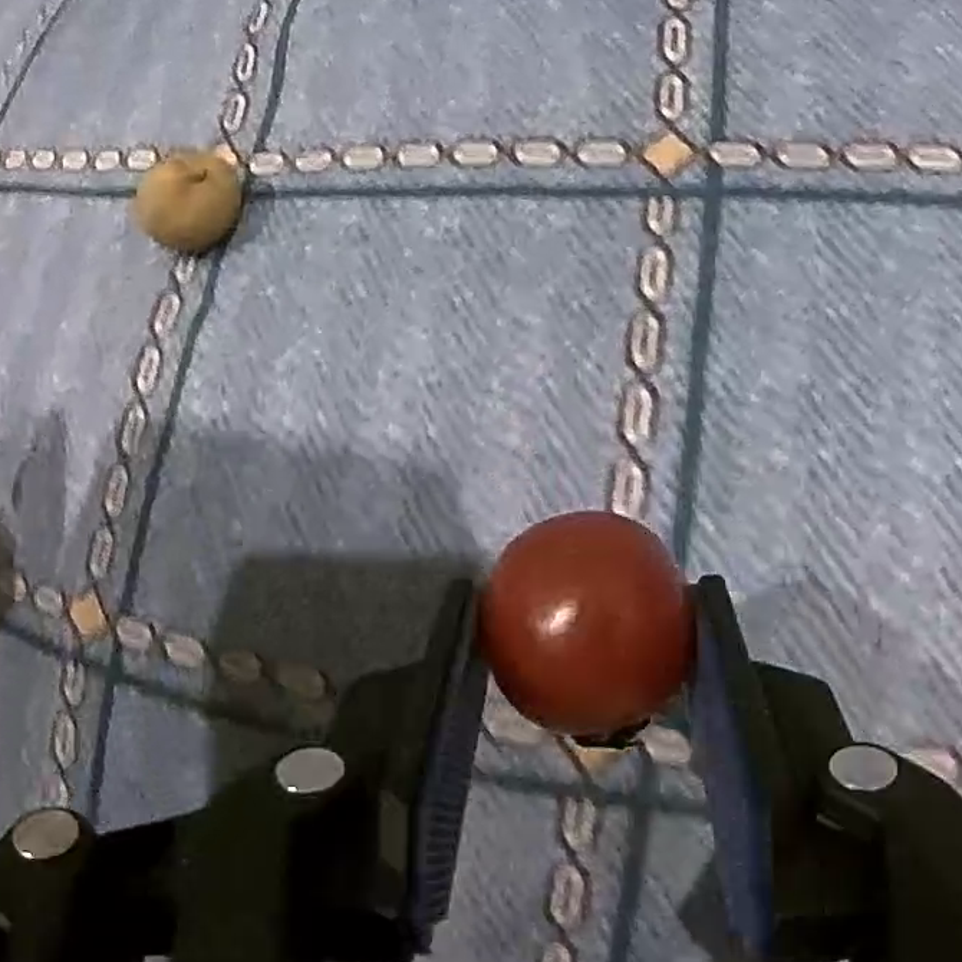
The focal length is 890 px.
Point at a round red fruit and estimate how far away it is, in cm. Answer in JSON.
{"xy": [585, 625], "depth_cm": 10.5}
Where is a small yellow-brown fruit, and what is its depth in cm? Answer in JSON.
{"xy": [190, 201], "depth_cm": 21.0}
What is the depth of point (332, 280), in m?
0.21
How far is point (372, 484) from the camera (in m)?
0.19
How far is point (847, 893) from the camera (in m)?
0.07
